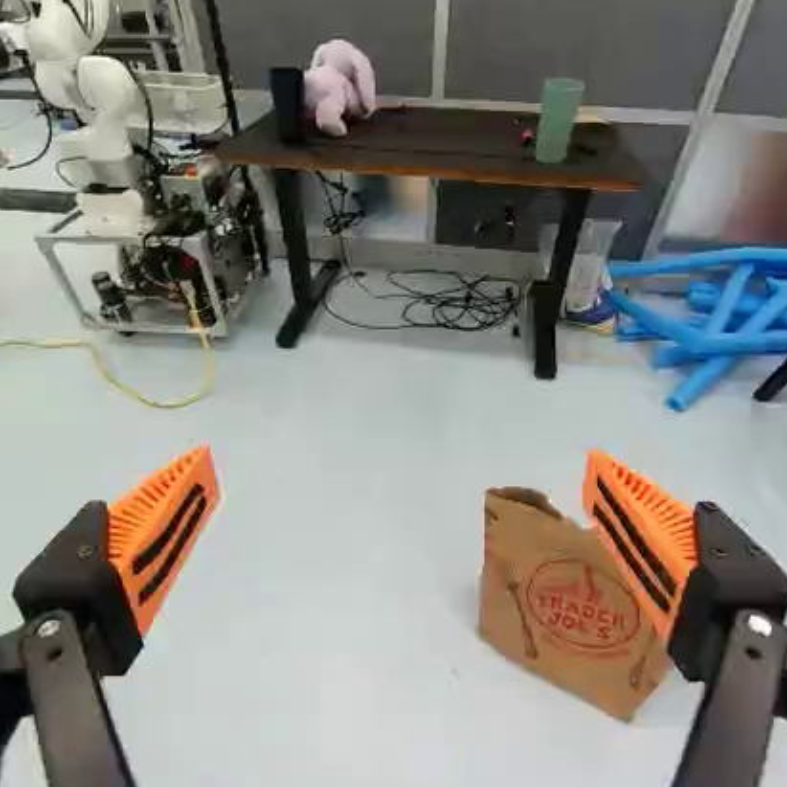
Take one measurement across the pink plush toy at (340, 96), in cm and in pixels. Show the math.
Real size ≈ 27.2 cm
Edge pixels: (340, 39), (340, 134)
Size in pixels = 134 − 39 = 95 px
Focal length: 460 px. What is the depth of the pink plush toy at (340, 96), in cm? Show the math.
Depth = focal length × real size ÷ size in pixels = 460 × 27.2 ÷ 95 = 131.7 cm
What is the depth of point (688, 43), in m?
1.317
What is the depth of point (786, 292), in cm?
149.3
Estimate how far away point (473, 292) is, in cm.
182.3
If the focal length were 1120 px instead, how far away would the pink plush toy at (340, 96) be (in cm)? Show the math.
Depth = focal length × real size ÷ size in pixels = 1120 × 27.2 ÷ 95 = 320.7 cm
